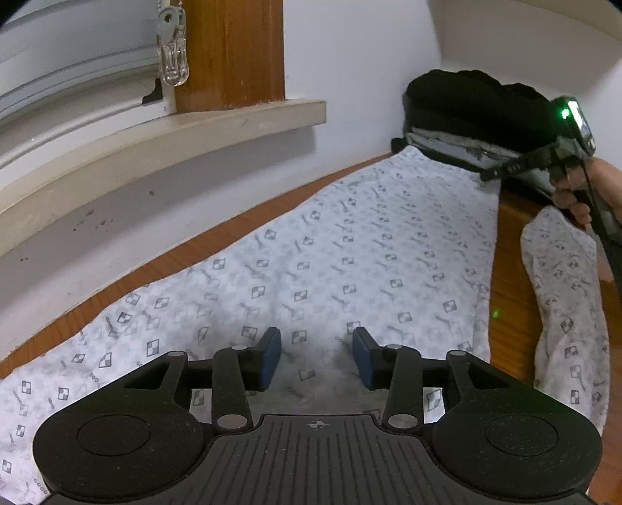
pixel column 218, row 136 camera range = 20.5 cm
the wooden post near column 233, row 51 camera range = 19.9 cm
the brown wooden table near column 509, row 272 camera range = 22.0 cm
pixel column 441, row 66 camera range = 56.7 cm
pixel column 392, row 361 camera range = 10.0 cm
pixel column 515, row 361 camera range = 14.7 cm
